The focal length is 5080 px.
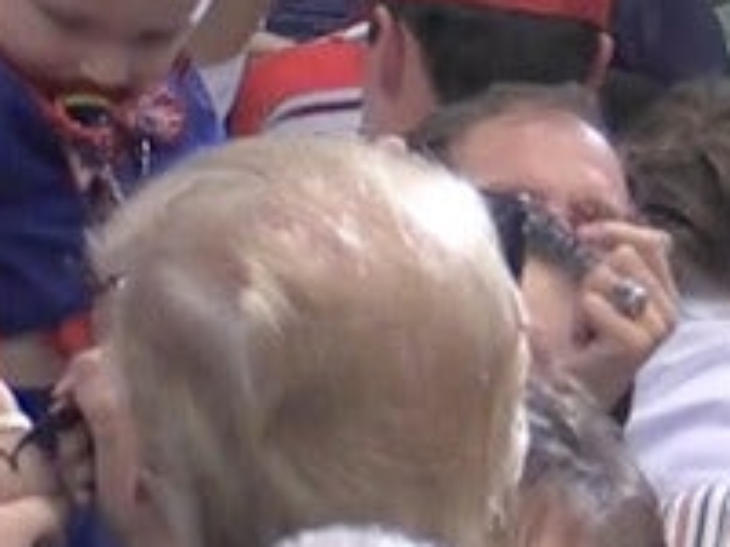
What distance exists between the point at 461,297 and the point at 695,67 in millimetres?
4020

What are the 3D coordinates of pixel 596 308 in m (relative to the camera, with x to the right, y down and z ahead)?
(0.25, 0.04, 5.52)

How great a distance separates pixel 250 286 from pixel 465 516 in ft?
0.73

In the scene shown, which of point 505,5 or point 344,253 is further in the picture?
point 505,5

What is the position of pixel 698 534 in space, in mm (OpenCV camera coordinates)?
(337, 264, 5151)

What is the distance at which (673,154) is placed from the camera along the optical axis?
634cm

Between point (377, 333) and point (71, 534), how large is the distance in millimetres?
1429

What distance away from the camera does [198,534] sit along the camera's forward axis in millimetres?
3631

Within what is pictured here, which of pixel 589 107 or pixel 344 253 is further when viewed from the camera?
pixel 589 107

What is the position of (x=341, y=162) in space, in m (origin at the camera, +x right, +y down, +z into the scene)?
(-0.02, -0.08, 3.75)

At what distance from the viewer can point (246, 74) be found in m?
6.67

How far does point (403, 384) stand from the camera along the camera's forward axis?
3609 mm

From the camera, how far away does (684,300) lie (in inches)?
242

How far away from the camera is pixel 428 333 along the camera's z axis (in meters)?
3.62

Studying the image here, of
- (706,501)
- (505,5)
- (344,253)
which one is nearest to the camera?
(344,253)

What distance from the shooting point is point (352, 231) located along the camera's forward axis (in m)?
3.65

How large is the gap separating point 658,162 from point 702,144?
60 mm

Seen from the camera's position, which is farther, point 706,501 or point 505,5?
point 505,5

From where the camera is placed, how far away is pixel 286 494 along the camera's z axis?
11.8 ft

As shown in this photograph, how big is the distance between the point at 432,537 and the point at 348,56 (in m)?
3.38

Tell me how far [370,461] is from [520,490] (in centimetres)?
62

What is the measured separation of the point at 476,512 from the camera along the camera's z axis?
3.63 m

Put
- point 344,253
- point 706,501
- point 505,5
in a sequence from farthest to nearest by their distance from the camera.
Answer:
point 505,5, point 706,501, point 344,253
